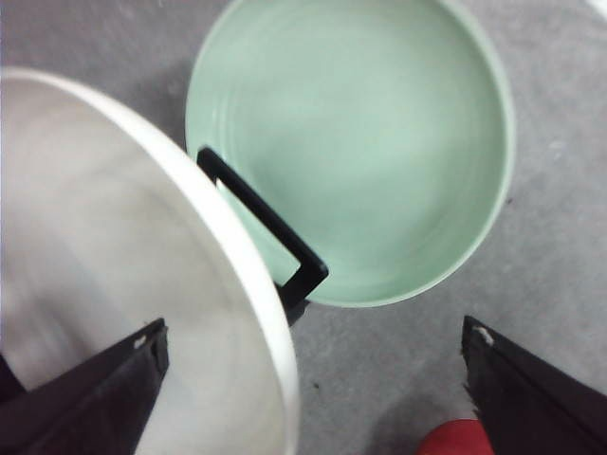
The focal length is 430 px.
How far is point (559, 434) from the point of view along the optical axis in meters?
0.082

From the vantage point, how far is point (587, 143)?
0.468 m

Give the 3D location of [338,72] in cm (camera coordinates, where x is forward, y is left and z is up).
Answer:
(26.4, -1.4, 9.4)

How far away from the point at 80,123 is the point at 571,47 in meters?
0.575

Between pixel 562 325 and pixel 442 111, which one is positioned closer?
pixel 442 111

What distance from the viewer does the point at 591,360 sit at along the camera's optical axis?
0.364m

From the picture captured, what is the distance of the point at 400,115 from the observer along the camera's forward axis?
0.254m

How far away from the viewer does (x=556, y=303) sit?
1.236 feet

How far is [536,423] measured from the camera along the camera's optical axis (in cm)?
8.9

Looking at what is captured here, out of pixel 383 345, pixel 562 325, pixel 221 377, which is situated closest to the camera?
pixel 221 377

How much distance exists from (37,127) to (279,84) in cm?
14.8

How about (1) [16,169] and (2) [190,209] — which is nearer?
(2) [190,209]

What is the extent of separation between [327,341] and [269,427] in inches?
5.71

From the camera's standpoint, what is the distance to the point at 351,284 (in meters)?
0.283

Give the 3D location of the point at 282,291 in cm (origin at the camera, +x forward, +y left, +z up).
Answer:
(28.4, 2.2, -4.3)

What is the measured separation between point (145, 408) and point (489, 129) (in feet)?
0.654

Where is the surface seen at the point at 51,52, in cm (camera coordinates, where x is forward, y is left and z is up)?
(33.8, 20.7, 13.6)

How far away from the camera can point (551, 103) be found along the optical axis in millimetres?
478

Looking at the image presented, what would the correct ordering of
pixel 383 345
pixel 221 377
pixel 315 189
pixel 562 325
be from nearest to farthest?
pixel 221 377 < pixel 315 189 < pixel 383 345 < pixel 562 325

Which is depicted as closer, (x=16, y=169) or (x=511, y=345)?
(x=511, y=345)

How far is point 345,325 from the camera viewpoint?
1.052 ft

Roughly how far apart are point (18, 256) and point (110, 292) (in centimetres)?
6.4

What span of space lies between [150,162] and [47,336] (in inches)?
5.71
